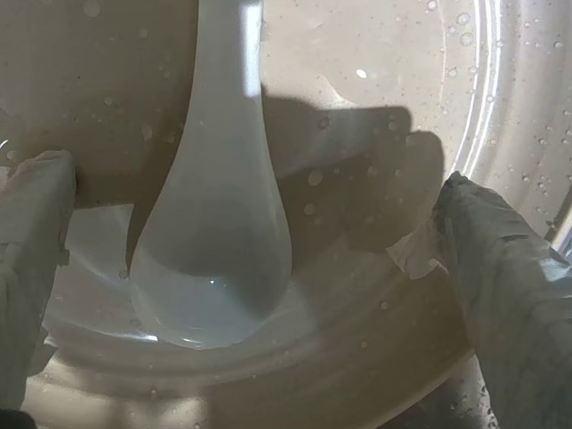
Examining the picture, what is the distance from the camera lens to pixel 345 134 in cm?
14.3

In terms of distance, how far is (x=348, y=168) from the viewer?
147 millimetres

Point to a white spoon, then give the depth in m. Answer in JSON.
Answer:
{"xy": [219, 189], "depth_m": 0.135}

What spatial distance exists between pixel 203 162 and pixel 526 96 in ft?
0.295

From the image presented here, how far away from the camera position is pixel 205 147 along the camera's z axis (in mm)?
132

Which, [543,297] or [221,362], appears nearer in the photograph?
[543,297]

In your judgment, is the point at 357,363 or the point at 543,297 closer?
the point at 543,297

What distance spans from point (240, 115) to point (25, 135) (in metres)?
0.057

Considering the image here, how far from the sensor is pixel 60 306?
135 millimetres

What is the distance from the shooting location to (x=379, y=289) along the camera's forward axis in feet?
0.525

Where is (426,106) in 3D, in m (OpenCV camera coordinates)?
(0.039, -0.030, 0.147)

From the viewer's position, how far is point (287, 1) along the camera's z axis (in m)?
0.126

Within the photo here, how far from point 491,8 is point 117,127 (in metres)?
0.104

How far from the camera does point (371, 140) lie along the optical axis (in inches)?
5.75

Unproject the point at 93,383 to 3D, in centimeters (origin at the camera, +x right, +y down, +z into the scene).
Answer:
(-5.8, 5.1, 14.2)

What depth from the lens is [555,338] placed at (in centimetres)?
9.1

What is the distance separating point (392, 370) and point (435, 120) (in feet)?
0.243
